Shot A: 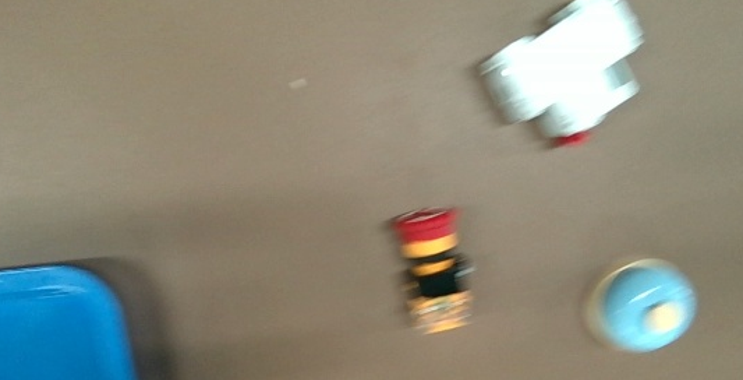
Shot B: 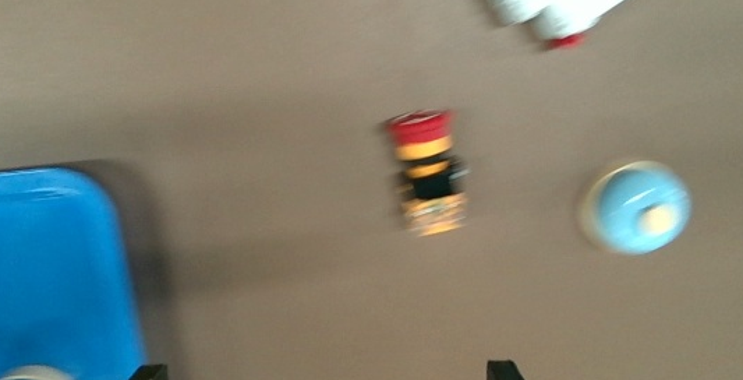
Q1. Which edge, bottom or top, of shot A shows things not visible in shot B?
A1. top

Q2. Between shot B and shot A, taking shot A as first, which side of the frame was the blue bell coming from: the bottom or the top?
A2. the bottom

